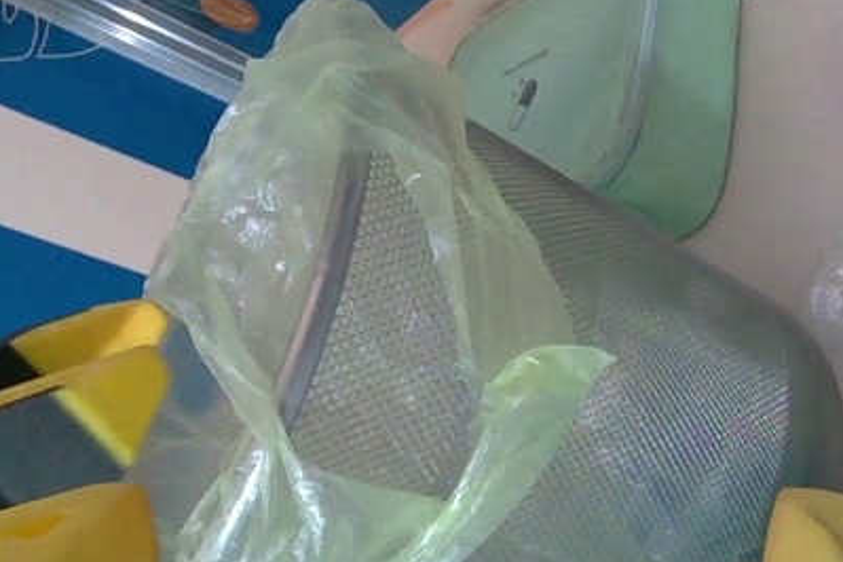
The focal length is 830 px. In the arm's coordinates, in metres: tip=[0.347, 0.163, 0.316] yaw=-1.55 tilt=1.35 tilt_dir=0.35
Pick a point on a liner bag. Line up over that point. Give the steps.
Liner bag: at (248, 284)
Going straight down, the gripper lands: right of the image
Gap right in the image ≈ -0.112 m
Gap up in the image ≈ 0.106 m
Image right, in the arm's axes = (cos(yaw), sin(yaw)) = (cos(-1.55), sin(-1.55)) = (0.021, -1.000)
Image up, in the arm's axes = (-sin(yaw), cos(yaw)) = (1.000, 0.021)
Move = gap right × image right + gap up × image up = -0.112 × (0.021, -1.000) + 0.106 × (1.000, 0.021) = (0.104, 0.114) m
Goal = tip + move = (0.347, 0.163) + (0.104, 0.114) = (0.451, 0.277) m
Distance to move = √(0.104² + 0.114²) = 0.154 m
Lined up to begin with (within 0.02 m)? 0.154 ≥ 0.02, so no
